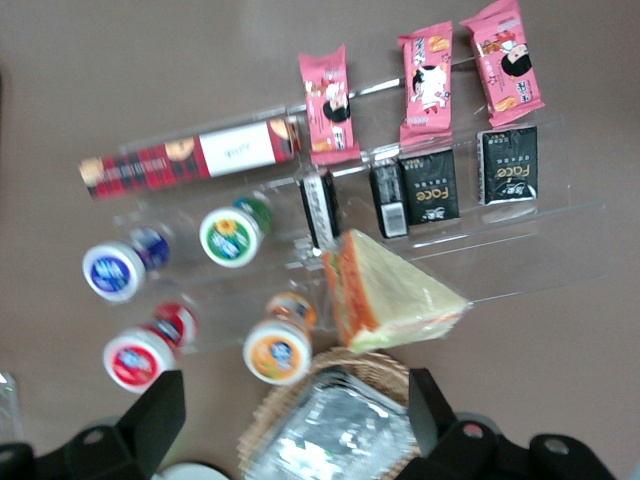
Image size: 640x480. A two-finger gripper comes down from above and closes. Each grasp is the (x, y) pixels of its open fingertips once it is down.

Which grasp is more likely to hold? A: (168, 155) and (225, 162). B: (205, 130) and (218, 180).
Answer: B

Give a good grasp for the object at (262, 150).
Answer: [[187, 131], [202, 187]]

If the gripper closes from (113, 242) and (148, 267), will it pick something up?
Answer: No

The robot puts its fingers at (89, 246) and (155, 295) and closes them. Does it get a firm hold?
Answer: Yes

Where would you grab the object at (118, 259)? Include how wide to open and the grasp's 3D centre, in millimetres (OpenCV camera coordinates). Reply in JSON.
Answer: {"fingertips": [[103, 232], [148, 297]], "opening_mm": 83, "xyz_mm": [-215, 27, 417]}

